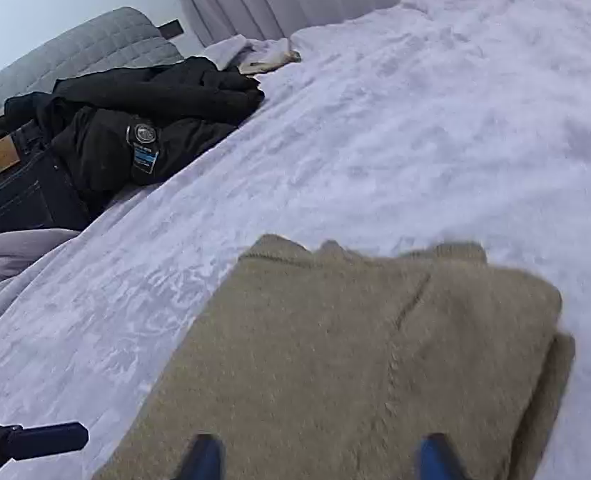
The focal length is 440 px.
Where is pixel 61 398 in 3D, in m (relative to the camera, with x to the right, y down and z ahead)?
(-0.226, 0.139, 0.353)

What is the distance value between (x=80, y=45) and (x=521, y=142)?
1613 mm

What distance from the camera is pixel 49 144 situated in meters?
0.740

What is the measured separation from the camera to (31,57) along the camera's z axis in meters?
1.274

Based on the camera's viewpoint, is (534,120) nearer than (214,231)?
Yes

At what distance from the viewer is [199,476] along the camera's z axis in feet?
0.287

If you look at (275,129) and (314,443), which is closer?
(314,443)

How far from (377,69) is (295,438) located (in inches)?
26.02

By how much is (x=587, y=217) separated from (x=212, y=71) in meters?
0.729

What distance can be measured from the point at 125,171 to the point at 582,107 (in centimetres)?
67.8

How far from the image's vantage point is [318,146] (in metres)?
0.508

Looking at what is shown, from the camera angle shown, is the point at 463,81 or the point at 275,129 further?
the point at 275,129

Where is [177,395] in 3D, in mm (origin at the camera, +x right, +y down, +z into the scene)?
(-66, 83, 223)

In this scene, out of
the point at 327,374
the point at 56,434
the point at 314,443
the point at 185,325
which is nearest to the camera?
the point at 314,443

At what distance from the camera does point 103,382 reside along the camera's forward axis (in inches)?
13.40

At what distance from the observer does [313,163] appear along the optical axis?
0.475 metres

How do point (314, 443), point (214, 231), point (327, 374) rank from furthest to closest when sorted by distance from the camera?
point (214, 231) > point (327, 374) > point (314, 443)

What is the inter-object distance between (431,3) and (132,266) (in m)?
1.081

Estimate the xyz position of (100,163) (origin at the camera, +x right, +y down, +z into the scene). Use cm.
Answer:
(-33.3, -14.4, 70.2)

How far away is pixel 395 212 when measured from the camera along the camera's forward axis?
0.341m

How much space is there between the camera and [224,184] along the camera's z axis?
544mm

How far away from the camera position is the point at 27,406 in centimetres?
37.2

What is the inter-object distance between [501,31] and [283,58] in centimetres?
66.6
